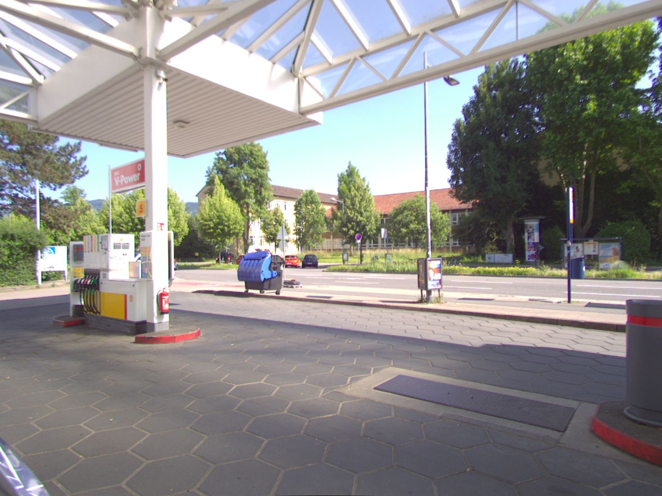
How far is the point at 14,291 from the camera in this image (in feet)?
63.9

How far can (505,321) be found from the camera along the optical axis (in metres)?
8.57

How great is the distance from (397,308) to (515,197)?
30554mm

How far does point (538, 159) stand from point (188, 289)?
35.2 m

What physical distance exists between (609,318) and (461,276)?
1630 cm

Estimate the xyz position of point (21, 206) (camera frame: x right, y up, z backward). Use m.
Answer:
(-22.76, 2.97, -30.21)

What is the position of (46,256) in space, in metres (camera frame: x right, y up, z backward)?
(-15.30, -0.42, -22.08)

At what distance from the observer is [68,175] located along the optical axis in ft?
88.9

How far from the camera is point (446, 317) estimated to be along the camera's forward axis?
909 cm

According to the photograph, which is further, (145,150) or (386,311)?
(386,311)

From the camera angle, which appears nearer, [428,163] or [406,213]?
[428,163]

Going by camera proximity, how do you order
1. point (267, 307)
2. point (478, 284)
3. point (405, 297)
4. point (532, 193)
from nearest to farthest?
point (267, 307) < point (405, 297) < point (478, 284) < point (532, 193)

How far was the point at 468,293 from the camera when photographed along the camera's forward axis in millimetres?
16236

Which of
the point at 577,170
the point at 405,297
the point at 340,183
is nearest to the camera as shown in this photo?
the point at 405,297

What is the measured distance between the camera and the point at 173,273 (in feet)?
25.2

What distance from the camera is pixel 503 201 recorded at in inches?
1454

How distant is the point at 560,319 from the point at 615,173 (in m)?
40.6

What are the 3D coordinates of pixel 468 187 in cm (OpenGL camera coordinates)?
(1270, 542, -3815)

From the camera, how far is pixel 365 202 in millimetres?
40485

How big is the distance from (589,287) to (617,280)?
3801 millimetres

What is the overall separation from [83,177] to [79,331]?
24717 mm

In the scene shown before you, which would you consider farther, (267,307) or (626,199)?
(626,199)

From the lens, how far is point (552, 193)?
4357 centimetres
